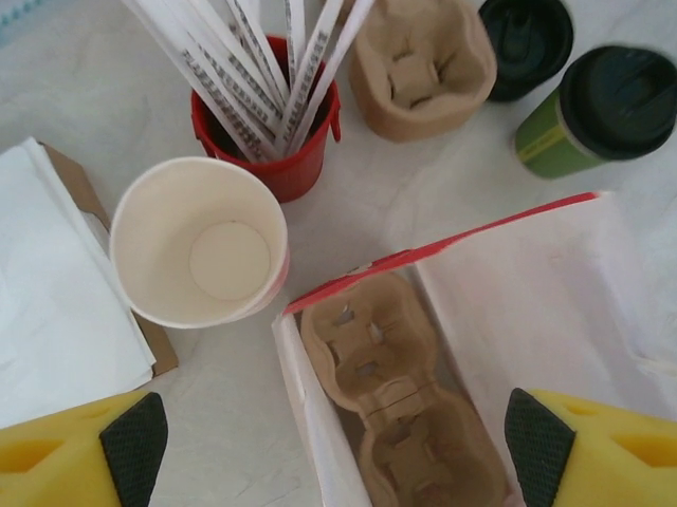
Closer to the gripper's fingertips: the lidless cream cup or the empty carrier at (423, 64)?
The lidless cream cup
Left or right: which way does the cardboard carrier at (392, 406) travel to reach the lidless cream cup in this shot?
Left
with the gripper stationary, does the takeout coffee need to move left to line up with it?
Yes
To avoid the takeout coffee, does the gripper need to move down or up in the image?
Down
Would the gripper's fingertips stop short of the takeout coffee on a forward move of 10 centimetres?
Yes
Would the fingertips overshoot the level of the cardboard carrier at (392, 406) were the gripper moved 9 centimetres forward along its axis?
No
